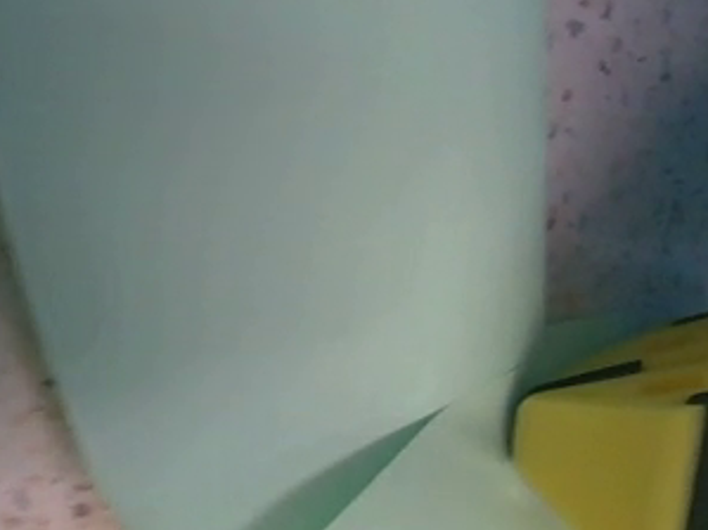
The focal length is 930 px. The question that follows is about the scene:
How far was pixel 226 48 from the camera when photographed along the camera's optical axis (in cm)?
12.4

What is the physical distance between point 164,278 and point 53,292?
0.016 metres

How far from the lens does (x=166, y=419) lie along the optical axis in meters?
0.126

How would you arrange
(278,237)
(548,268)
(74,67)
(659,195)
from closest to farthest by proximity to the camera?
(74,67), (278,237), (548,268), (659,195)

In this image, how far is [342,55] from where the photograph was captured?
13.6cm

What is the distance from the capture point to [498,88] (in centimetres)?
16.0

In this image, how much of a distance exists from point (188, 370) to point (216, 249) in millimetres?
17

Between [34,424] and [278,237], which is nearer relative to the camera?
[34,424]

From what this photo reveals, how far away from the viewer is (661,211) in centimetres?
20.5

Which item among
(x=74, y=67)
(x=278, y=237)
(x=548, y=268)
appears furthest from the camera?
(x=548, y=268)

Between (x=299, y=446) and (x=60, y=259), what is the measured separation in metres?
0.051

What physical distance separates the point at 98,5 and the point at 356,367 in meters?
0.068

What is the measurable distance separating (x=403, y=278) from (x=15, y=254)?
2.54 inches

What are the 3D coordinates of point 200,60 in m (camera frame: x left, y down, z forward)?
(0.020, -0.027, 0.122)

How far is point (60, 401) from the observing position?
4.51 inches

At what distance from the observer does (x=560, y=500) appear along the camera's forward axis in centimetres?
16.5

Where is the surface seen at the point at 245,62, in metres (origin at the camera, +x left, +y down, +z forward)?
(0.015, -0.027, 0.126)

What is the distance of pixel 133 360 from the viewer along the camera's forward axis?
0.396ft

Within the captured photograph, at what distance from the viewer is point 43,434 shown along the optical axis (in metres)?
0.114

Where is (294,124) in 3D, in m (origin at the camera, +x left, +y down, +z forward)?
(0.009, -0.020, 0.133)

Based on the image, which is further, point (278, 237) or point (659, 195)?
point (659, 195)

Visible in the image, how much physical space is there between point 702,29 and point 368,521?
124mm

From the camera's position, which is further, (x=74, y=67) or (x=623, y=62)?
(x=623, y=62)
